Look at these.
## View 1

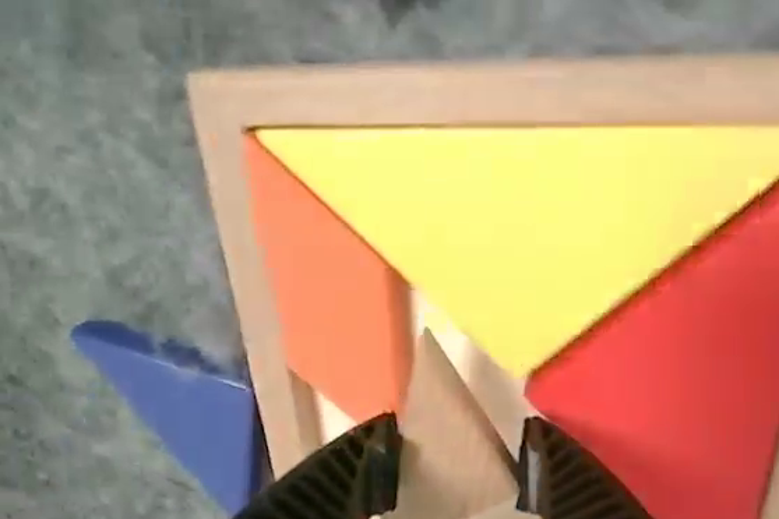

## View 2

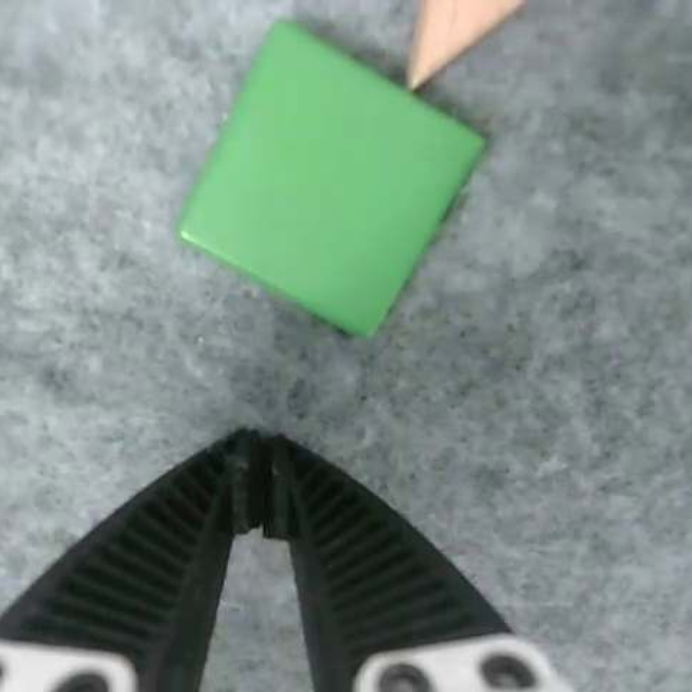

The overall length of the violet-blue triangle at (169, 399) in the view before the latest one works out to 53 millimeters.
